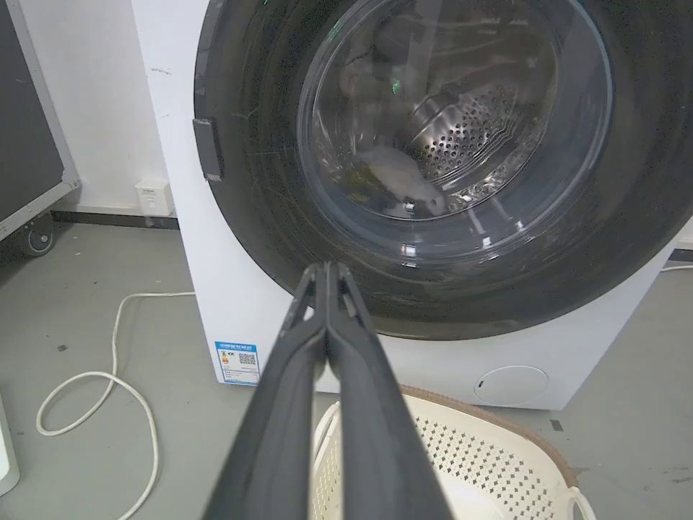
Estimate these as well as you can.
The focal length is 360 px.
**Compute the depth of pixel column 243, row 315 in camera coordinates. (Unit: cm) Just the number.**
52.7

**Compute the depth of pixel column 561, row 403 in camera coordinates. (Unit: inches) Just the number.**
24.1

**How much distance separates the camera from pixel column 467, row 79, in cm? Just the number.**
36.3

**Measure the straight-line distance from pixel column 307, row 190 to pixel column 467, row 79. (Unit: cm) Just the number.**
20.7

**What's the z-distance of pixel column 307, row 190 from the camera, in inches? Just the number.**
15.9

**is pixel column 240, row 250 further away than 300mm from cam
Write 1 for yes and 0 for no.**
1

